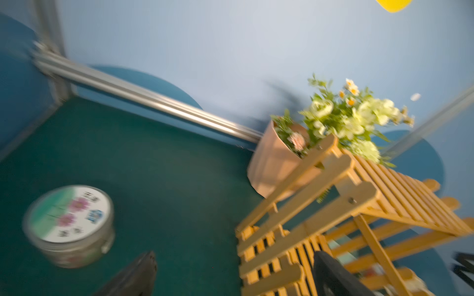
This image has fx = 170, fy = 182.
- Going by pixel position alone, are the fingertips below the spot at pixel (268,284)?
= No.
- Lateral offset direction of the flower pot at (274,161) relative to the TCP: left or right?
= right
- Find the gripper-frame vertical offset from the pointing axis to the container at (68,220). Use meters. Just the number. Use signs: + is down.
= 0.062
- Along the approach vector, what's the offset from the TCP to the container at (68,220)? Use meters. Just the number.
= 0.086
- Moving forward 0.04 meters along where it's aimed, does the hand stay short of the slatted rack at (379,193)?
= Yes.
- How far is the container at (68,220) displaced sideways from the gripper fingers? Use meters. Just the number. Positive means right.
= -0.200
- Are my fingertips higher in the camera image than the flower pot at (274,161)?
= No.
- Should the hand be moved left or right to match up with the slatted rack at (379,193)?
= right
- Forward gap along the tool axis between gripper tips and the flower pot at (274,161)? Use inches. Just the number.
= 11.3
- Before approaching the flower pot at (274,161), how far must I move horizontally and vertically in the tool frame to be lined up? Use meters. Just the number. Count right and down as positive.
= (0.096, 0.093)
